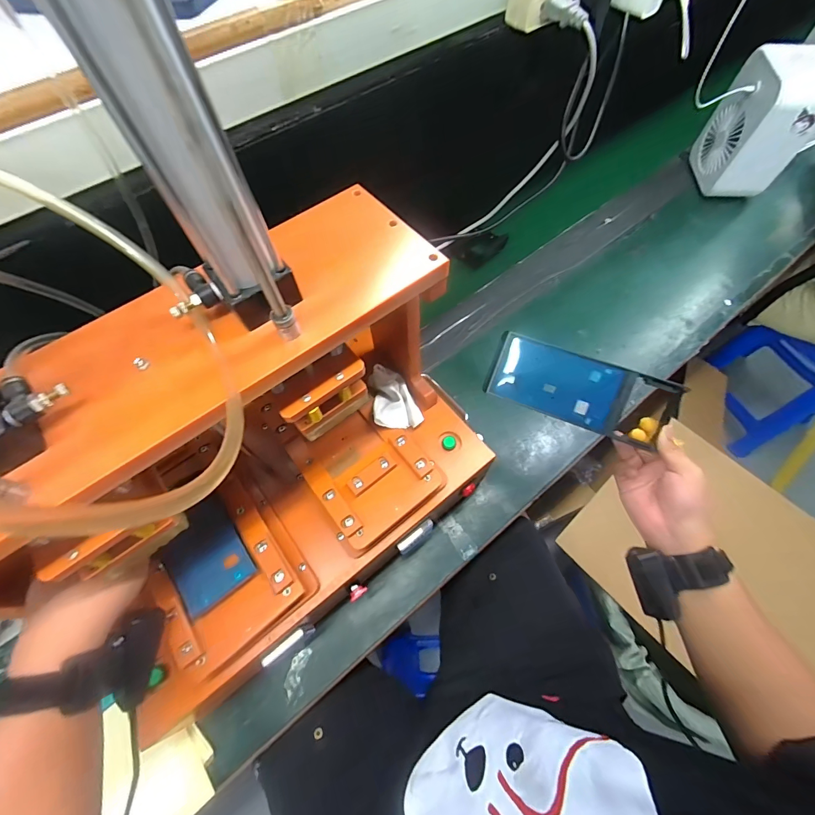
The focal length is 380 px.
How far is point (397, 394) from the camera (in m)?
0.44
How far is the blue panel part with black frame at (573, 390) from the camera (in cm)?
42.1
